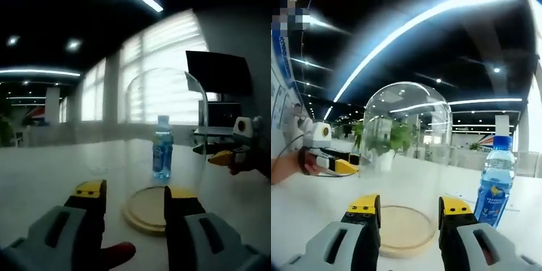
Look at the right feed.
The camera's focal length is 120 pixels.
In this picture, how far from the camera is point (461,70)? A rough figure will do.
The depth is 252 cm.
Camera-to-bottle at (496,186) range? A rough figure will do.
Approximately 14 cm.
What is the depth value of point (334,214)? A rough figure will do.
It's about 19 cm away.
Taking 7 cm as the threshold, is point (495,204) beyond it from the camera? Yes or no?
Yes.
